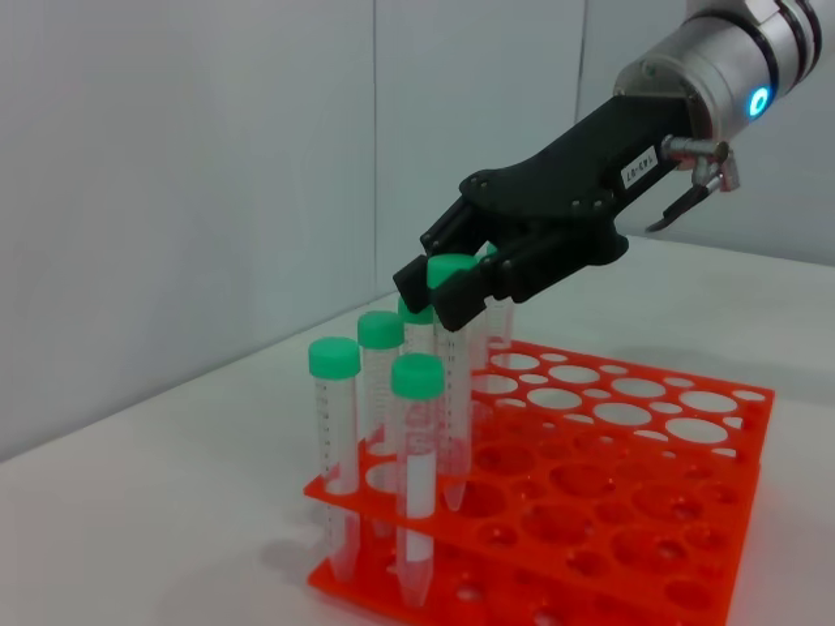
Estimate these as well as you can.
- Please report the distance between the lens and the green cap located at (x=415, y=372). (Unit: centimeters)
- The depth of the green cap located at (x=415, y=372) is 31.1 cm.
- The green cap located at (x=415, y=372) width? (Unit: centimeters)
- The estimated width of the green cap located at (x=415, y=372) is 2.1 cm.
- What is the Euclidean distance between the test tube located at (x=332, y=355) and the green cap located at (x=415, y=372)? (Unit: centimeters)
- In the real scene, the test tube located at (x=332, y=355) and the green cap located at (x=415, y=372) are separated by 3.7 cm, point to point.
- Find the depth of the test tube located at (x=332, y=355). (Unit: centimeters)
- From where the picture was taken, the test tube located at (x=332, y=355) is about 32.3 cm away.
